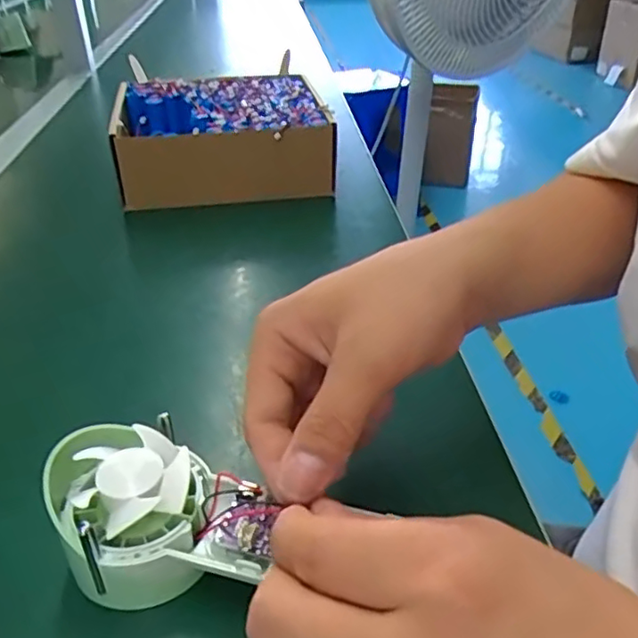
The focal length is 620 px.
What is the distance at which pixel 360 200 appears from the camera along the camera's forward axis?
63.0cm

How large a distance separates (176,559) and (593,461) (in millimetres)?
1330

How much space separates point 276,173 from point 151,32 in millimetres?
1507

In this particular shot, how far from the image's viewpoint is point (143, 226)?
0.577 meters

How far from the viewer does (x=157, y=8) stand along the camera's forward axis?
1.939 m

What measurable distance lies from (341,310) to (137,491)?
106 millimetres

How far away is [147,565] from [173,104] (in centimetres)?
53.0

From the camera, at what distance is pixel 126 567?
23.3cm

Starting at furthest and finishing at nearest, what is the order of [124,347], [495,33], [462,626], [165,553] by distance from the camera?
1. [495,33]
2. [124,347]
3. [165,553]
4. [462,626]

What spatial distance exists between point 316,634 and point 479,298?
0.533 feet

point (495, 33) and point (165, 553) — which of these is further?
point (495, 33)

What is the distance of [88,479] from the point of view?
0.267 metres

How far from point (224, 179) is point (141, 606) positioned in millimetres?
401

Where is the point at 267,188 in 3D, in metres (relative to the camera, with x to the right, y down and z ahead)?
(-0.049, -0.124, 0.592)

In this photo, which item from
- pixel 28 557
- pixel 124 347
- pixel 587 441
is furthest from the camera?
pixel 587 441

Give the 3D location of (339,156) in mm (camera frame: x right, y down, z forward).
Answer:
(20, -156, 598)

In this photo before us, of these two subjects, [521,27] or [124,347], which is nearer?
[124,347]

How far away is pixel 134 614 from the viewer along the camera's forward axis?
24.8 centimetres

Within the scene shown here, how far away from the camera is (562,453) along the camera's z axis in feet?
4.500

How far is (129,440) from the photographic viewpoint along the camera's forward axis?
275 millimetres

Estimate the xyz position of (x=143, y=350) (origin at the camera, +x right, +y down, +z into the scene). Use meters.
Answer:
(-0.173, 0.031, 0.616)

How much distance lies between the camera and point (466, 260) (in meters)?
0.259

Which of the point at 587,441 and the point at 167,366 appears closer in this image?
the point at 167,366
